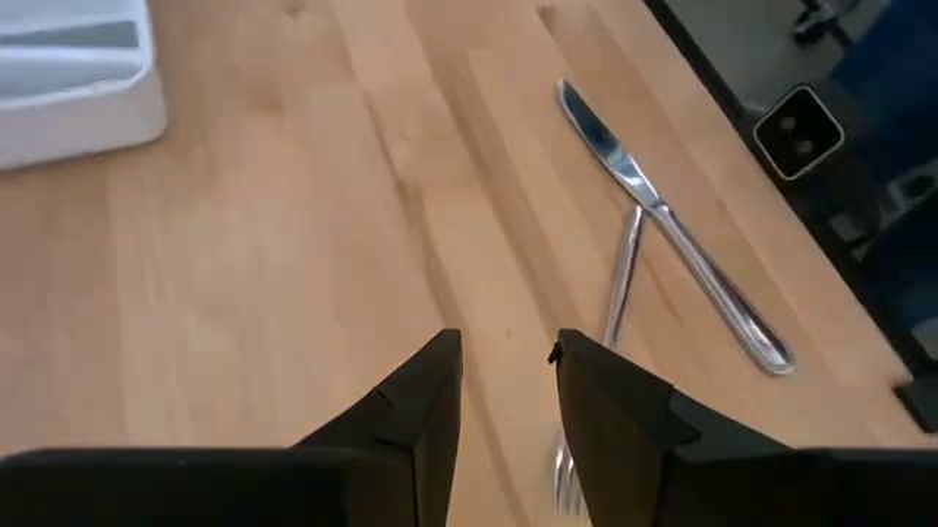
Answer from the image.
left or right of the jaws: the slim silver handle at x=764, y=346 right
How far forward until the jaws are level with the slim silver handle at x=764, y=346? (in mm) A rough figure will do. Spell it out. one hundred twenty-six millimetres
